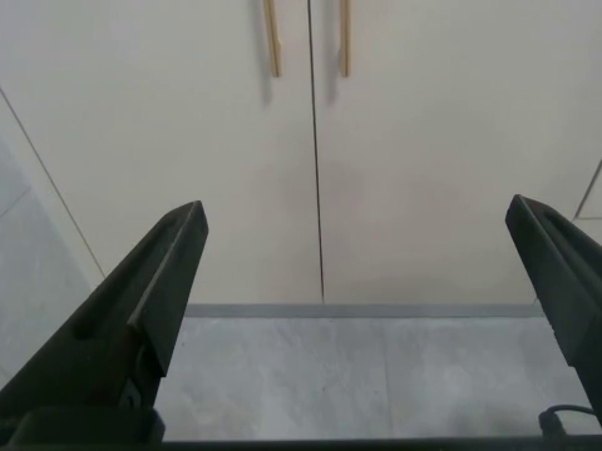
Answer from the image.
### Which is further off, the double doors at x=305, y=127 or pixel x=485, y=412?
Pixel x=485, y=412.

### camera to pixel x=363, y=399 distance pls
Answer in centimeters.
Roughly 70.9 cm.

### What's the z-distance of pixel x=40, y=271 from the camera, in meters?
Roughly 0.633 m.

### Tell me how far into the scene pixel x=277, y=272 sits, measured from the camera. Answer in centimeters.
Roughly 70.1 cm.

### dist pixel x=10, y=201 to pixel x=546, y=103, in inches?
Roughly 28.6 in.

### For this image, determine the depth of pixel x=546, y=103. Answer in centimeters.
Roughly 47.7 cm.

